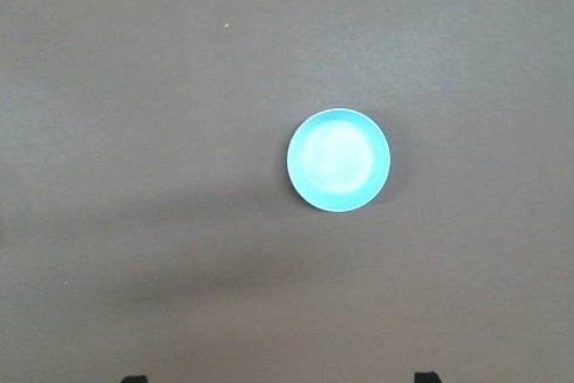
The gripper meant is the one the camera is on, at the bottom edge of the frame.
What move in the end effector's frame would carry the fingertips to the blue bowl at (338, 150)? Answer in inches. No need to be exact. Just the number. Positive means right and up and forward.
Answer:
2, 4, 16
